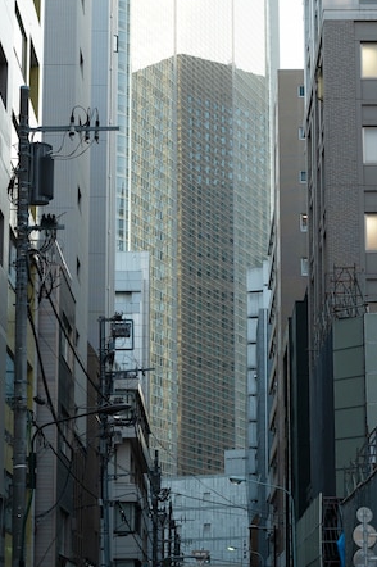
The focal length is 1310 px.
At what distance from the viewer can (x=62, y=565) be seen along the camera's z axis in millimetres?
48225

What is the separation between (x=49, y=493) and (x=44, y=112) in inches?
703

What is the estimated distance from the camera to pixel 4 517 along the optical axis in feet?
113

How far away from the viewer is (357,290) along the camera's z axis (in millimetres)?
54558

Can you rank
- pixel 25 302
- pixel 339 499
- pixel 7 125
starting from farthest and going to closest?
pixel 339 499, pixel 7 125, pixel 25 302

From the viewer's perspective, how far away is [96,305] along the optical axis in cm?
7118

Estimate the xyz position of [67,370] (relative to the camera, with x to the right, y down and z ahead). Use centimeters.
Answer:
(-473, 338, 5105)

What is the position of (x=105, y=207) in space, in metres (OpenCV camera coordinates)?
(-4.70, -4.33, 74.30)

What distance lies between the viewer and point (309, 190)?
2574 inches

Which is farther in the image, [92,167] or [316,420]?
[92,167]

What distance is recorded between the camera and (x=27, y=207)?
2431 centimetres

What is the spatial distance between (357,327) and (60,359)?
11822 millimetres

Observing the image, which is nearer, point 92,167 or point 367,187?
point 367,187

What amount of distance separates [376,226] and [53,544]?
19954 millimetres

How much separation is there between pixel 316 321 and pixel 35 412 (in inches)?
823

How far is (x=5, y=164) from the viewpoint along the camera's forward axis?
112ft

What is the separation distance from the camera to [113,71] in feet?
262

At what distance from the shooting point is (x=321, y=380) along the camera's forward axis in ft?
186

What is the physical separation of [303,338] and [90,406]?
15.1m

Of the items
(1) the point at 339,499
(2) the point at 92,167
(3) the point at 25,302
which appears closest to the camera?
(3) the point at 25,302

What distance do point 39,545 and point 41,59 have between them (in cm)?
1645

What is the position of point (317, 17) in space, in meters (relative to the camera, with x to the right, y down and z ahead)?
(6.04, -12.47, 61.21)
